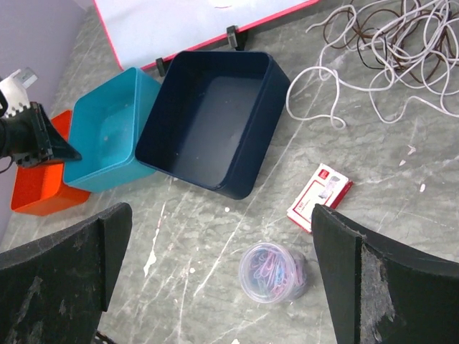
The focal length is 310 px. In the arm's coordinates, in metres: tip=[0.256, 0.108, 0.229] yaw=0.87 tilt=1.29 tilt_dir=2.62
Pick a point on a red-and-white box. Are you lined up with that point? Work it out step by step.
Red-and-white box: at (329, 184)
Where the gripper would land if it went straight down: (338, 253)
Offset right in the picture ≈ 0.002 m
Offset up in the picture ≈ 0.070 m
Picture right, in the arm's axes = (cos(yaw), sin(yaw)) = (cos(0.87), sin(0.87)) = (0.645, 0.764)
Picture up, in the arm's axes = (-sin(yaw), cos(yaw)) = (-0.764, 0.645)
Move = offset right × picture right + offset up × picture up = 0.002 × (0.645, 0.764) + 0.070 × (-0.764, 0.645) = (-0.052, 0.047) m
Goal = tip + move = (0.256, 0.108) + (-0.052, 0.047) = (0.204, 0.155) m
Distance to move = √((-0.052)² + 0.047²) = 0.070 m
Lined up (within 0.02 m)? 0.070 ≥ 0.02, so no
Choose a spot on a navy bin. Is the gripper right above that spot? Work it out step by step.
Navy bin: at (209, 128)
Where the gripper would land if it went straight down: (338, 253)
Offset right in the picture ≈ -0.172 m
Offset up in the picture ≈ 0.193 m
Picture right, in the arm's axes = (cos(yaw), sin(yaw)) = (cos(0.87), sin(0.87)) = (0.645, 0.764)
Picture up, in the arm's axes = (-sin(yaw), cos(yaw)) = (-0.764, 0.645)
Move = offset right × picture right + offset up × picture up = -0.172 × (0.645, 0.764) + 0.193 × (-0.764, 0.645) = (-0.258, -0.007) m
Goal = tip + move = (0.256, 0.108) + (-0.258, -0.007) = (-0.002, 0.101) m
Distance to move = √((-0.258)² + (-0.007)²) = 0.258 m
Lined up (within 0.02 m)? 0.258 ≥ 0.02, so no
